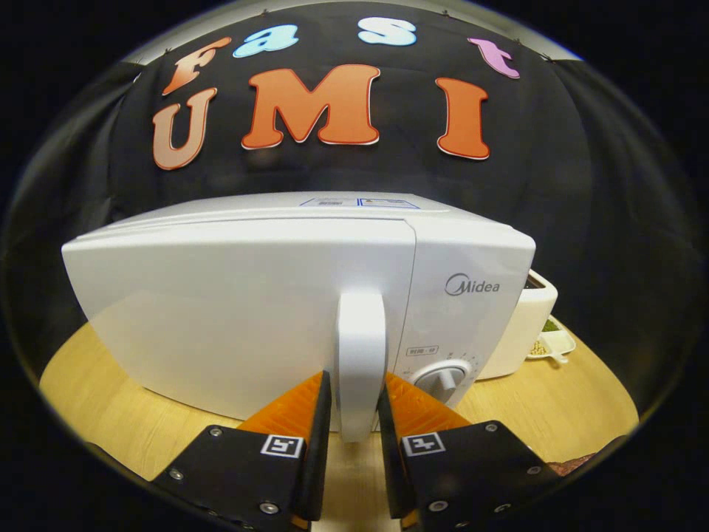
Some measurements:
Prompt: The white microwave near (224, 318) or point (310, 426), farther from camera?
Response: The white microwave near (224, 318).

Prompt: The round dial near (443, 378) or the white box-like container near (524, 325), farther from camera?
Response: The white box-like container.

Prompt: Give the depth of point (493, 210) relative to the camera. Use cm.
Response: 57 cm.

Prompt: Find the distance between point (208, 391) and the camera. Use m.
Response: 0.16 m.

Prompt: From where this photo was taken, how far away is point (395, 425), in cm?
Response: 8 cm.

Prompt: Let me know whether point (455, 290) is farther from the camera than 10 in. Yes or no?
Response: No.

